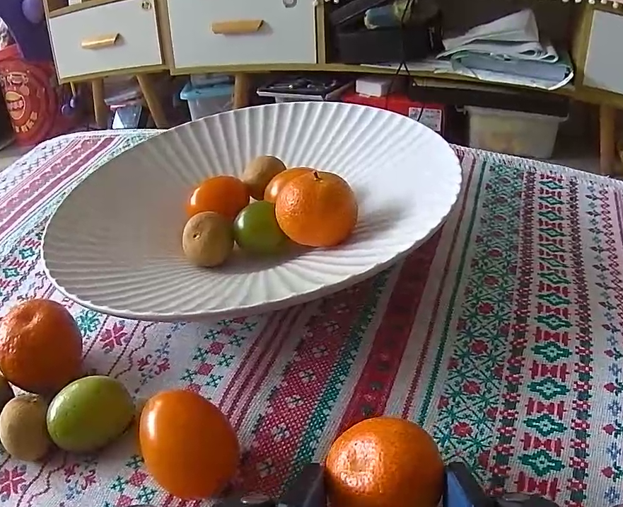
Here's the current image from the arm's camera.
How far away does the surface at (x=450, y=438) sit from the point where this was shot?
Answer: 176 mm or so.
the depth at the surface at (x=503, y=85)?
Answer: Roughly 976 mm.
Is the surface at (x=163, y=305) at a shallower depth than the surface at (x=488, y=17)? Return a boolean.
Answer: true
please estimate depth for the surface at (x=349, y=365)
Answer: Roughly 210 mm.
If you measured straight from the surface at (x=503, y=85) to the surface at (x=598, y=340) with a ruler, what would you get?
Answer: Approximately 899 mm.
